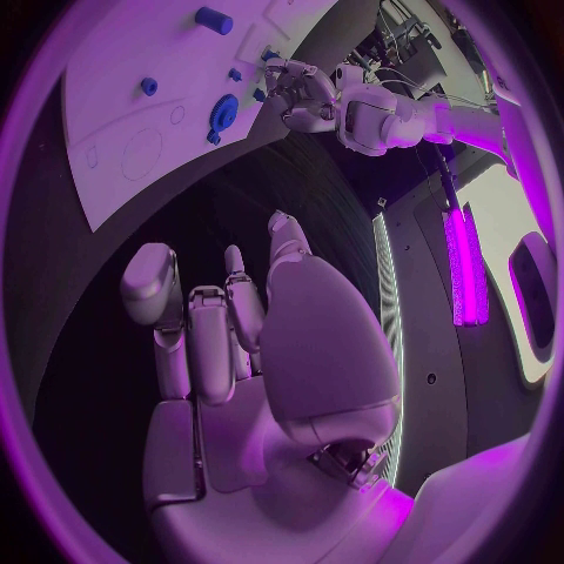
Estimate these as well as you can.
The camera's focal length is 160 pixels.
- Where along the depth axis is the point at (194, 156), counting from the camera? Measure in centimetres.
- 24.2 cm
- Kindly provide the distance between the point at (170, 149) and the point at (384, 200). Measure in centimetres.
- 300.8 cm
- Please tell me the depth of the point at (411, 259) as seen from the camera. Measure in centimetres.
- 147.4 cm
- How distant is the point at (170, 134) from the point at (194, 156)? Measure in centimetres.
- 9.4 cm
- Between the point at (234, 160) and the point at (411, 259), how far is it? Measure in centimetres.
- 201.2 cm
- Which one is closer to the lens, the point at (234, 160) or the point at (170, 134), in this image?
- the point at (170, 134)
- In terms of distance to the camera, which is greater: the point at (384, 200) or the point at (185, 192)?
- the point at (384, 200)
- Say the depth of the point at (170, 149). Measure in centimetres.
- 17.5 cm
